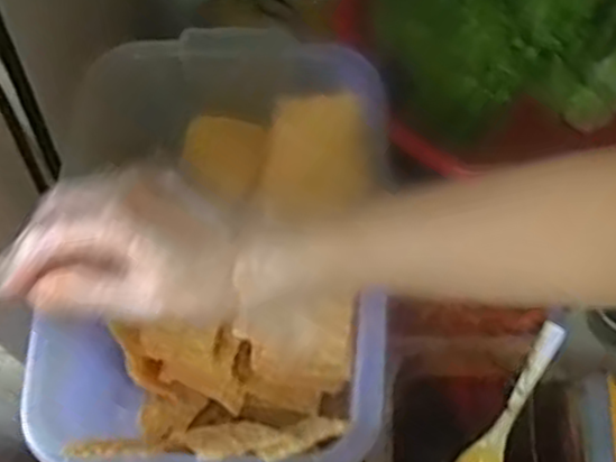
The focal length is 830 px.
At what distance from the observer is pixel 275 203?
0.610 meters

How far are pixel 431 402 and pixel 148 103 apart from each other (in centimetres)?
32.0

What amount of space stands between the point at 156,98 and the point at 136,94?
0.048 feet

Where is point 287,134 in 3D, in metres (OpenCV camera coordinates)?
(-0.014, -0.070, 0.606)

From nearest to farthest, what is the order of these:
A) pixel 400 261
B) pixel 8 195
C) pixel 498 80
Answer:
pixel 400 261 → pixel 8 195 → pixel 498 80

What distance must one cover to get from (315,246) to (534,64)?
0.380 metres

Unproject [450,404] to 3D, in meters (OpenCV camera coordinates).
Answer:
(0.116, 0.141, 0.661)

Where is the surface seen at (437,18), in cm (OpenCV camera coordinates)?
(10.6, -17.2, 68.1)

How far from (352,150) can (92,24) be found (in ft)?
1.201

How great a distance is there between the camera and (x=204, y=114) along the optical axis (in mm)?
638

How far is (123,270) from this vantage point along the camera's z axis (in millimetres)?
393

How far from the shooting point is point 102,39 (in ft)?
2.778

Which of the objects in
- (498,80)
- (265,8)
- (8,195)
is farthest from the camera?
(265,8)

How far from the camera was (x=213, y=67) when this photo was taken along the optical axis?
2.044 feet

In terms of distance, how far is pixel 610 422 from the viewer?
595 mm

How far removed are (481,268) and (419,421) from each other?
0.314m

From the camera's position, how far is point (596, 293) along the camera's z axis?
1.206ft

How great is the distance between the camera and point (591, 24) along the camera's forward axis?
66.9cm

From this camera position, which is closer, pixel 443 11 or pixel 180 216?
pixel 180 216

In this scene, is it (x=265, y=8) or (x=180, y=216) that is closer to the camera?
(x=180, y=216)

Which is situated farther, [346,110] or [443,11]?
[443,11]

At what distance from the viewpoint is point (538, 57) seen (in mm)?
677

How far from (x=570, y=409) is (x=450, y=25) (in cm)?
32.2
